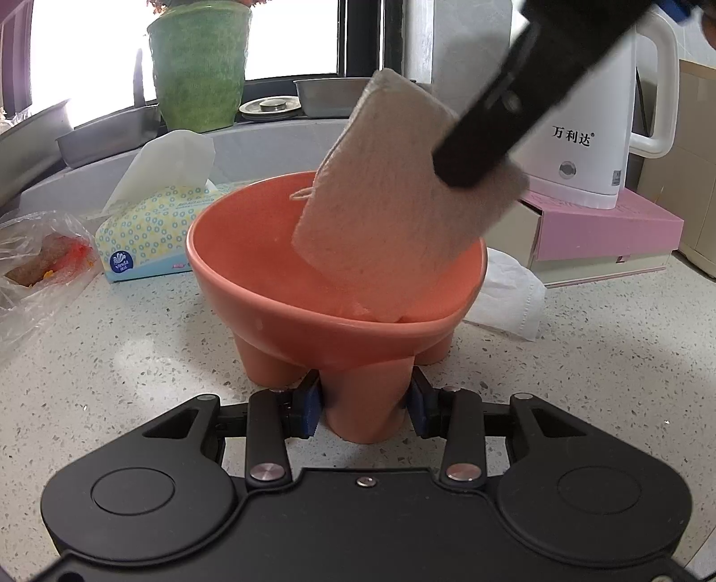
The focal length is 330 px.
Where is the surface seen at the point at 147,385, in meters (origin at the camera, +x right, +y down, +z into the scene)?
(-0.127, 0.054, 0.158)

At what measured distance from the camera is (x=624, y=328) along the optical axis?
20.6cm

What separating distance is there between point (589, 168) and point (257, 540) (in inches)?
12.10

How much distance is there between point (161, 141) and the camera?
192mm

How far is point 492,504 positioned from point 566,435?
3.5cm

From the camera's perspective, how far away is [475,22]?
0.267 meters

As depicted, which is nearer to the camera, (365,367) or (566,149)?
(365,367)

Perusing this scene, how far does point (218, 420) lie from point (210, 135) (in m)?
0.312

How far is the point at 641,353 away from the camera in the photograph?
0.182 metres

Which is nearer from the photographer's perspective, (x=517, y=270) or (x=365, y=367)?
(x=365, y=367)

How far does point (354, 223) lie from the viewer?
0.375 feet

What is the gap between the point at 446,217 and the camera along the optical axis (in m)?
0.112

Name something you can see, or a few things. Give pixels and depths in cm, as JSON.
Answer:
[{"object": "counter", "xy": [135, 358], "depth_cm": 17.4}, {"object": "bowl", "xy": [286, 286], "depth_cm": 18.8}]

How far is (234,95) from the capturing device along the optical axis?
1.005 ft

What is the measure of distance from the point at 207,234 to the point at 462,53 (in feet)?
1.108

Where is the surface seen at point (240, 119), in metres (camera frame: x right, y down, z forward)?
(-0.151, -0.210, 0.342)

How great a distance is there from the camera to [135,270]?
9.51 inches

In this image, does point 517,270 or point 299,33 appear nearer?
point 517,270
